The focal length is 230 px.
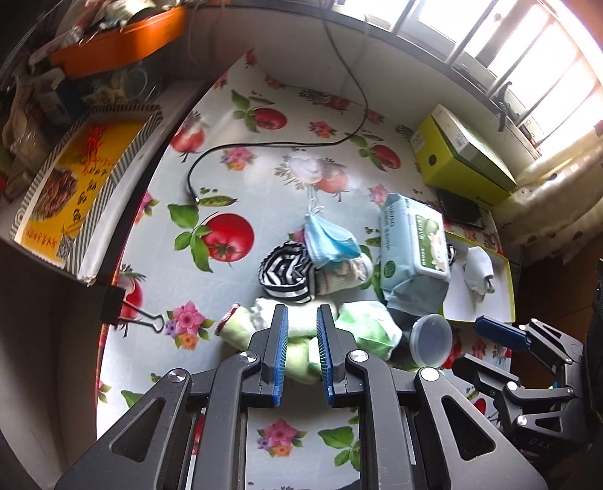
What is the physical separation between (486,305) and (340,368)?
18.51 inches

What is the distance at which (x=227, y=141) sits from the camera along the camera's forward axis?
338 mm

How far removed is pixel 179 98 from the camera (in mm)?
371

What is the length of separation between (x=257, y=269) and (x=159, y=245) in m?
0.13

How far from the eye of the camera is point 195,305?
0.25 meters

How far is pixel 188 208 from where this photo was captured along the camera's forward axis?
285mm

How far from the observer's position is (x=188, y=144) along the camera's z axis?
0.980 ft

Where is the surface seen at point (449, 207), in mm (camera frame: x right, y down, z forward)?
(320, -96, 415)

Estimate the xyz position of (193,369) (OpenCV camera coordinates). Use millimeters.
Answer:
(-122, 133, 221)

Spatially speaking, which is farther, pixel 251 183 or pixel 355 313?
pixel 251 183

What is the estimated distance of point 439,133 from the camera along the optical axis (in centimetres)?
37.3

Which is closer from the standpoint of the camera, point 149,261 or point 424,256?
point 149,261

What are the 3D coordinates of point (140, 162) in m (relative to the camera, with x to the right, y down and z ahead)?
(-0.266, -0.151, 0.299)

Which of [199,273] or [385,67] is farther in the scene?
[385,67]

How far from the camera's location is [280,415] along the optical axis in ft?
0.74

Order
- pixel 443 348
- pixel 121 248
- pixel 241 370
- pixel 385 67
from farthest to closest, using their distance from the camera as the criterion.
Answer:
pixel 385 67 > pixel 121 248 > pixel 443 348 > pixel 241 370

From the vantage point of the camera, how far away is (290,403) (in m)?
0.23

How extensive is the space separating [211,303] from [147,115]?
383mm

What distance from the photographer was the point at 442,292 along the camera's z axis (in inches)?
10.99

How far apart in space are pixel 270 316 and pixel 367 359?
0.468 feet

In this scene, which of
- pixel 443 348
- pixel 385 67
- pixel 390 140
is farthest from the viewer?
pixel 390 140

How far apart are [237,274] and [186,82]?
49.3 centimetres

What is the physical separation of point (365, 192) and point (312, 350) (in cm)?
27.0
